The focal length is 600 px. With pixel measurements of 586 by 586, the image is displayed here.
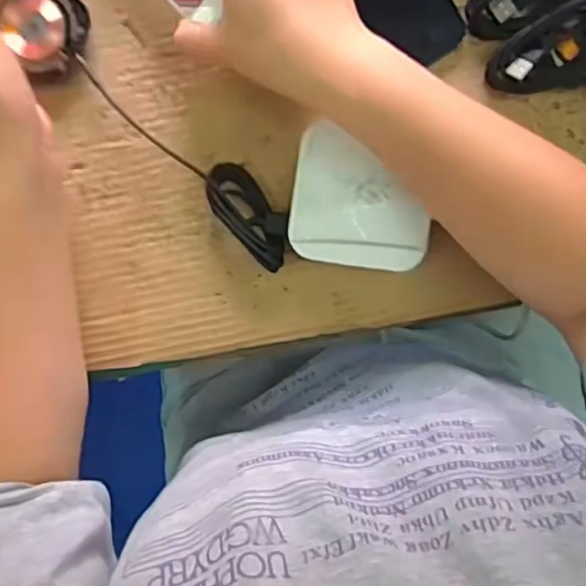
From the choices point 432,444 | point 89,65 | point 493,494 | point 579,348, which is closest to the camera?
point 493,494

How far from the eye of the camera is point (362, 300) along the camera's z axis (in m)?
0.42

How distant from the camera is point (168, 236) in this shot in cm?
41.2

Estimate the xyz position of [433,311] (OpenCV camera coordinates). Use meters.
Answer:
(0.098, 0.013, 0.418)

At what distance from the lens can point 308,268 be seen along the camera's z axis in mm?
412

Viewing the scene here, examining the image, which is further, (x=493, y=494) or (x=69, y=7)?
(x=69, y=7)

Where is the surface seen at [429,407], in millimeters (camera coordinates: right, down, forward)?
(84, 70, 366)

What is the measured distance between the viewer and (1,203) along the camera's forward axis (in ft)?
1.10

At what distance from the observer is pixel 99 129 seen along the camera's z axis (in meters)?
0.41

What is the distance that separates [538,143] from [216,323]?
0.23 m

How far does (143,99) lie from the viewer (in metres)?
0.41

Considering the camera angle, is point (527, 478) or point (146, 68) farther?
point (146, 68)

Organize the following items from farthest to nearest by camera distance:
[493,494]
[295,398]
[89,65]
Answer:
[295,398]
[89,65]
[493,494]

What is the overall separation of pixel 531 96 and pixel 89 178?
302mm

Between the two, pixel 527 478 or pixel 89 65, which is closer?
pixel 527 478

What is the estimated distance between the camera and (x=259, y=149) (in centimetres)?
41.1

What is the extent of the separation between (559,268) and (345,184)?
13.6cm

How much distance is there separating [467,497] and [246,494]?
0.364ft

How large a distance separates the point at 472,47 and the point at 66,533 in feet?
1.28

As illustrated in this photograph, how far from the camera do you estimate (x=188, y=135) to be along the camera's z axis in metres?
0.41

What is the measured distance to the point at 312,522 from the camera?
293mm

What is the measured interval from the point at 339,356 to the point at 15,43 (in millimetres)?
312

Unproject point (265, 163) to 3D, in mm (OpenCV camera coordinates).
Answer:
(-18, -87, 411)
